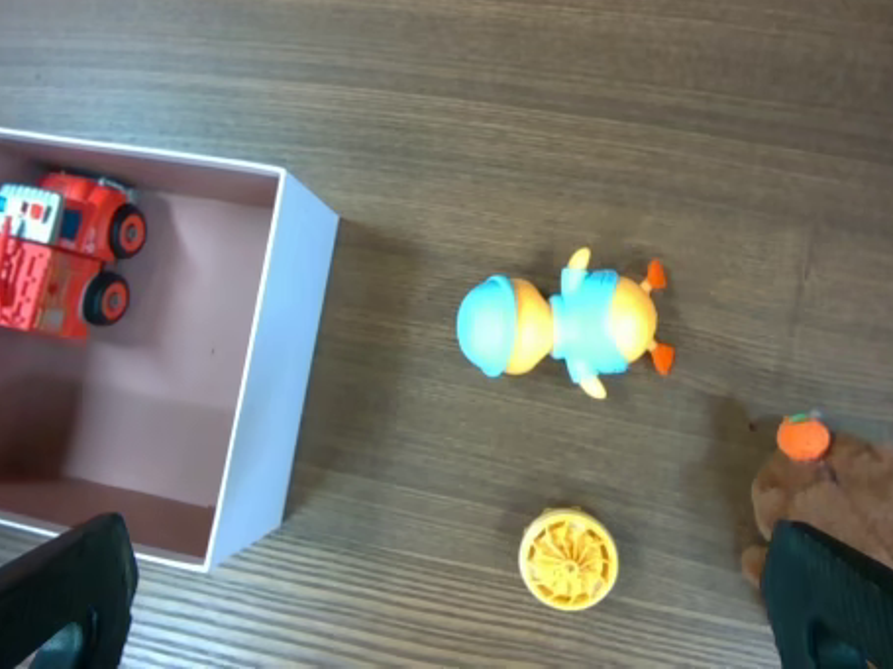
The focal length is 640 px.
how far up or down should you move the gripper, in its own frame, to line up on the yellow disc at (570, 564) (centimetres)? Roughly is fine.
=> Down by 19 centimetres.
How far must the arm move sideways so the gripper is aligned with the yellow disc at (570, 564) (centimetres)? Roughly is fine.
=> Right by 6 centimetres.
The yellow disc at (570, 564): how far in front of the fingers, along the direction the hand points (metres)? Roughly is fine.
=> ~0.18 metres.
